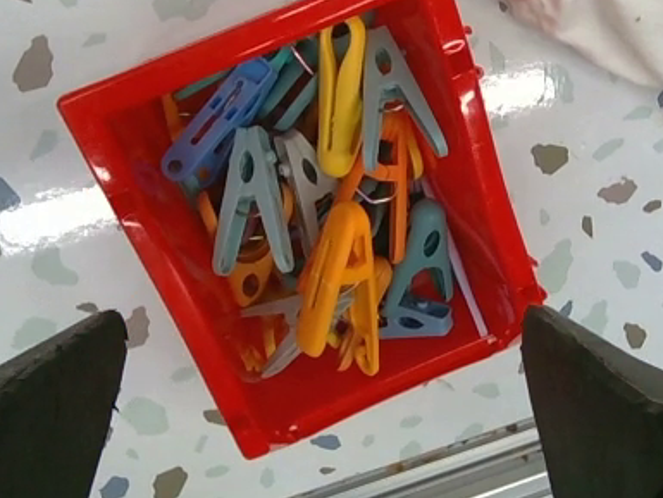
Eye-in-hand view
Farther one, the surface at column 515, row 23 or the surface at column 317, row 309?
Answer:
the surface at column 515, row 23
Farther one, the surface at column 512, row 292 or the surface at column 123, row 395?
Answer:
the surface at column 123, row 395
Farther one, the surface at column 162, row 454 or the surface at column 519, row 0?
Answer:
the surface at column 162, row 454
What's the range from the camera to the surface at column 266, row 128? Round it.
Answer:
26cm
